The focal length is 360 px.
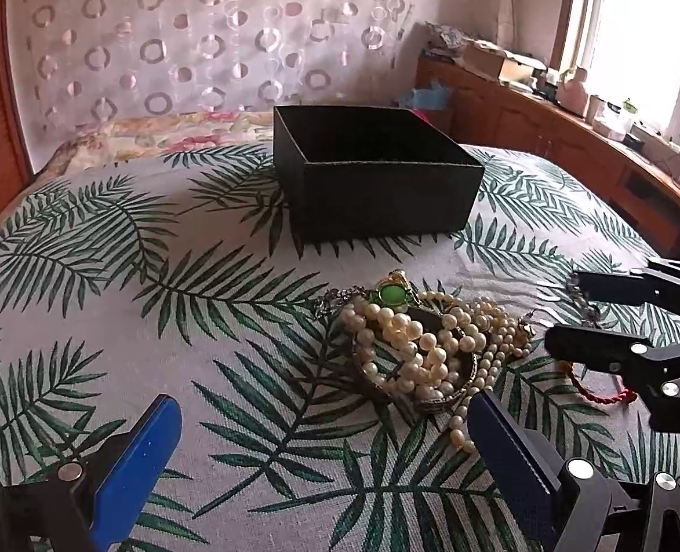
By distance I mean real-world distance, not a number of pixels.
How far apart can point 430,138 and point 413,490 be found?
26.2cm

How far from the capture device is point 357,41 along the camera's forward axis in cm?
179.2

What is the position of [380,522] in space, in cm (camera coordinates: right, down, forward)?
(1.6, 9.3, 11.1)

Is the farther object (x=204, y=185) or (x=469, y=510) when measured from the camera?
(x=204, y=185)

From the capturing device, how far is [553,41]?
140.8cm

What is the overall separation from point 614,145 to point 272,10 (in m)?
1.79

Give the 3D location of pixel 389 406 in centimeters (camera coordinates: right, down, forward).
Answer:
(2.2, 5.8, 15.1)

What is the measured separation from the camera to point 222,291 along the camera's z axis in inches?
7.55

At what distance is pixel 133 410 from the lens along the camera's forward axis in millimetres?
131

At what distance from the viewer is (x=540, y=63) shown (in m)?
1.45

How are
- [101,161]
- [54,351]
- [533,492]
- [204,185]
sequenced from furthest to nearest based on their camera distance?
[101,161] > [204,185] > [54,351] > [533,492]

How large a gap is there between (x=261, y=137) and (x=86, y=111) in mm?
1329

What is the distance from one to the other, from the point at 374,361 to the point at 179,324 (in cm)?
10.1

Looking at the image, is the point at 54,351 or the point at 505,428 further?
the point at 54,351

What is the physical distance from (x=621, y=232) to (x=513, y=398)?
1.066 feet

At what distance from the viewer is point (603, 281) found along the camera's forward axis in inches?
6.72

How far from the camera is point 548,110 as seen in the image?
1237 mm

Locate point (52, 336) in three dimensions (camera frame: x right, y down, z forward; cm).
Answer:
(-16.1, 3.2, 15.0)

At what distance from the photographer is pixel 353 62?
187.6cm

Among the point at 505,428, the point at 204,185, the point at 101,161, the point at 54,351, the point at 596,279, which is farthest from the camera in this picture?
the point at 101,161

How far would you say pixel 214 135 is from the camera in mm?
1114

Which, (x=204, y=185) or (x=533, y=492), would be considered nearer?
(x=533, y=492)

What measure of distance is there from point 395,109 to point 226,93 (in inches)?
73.98
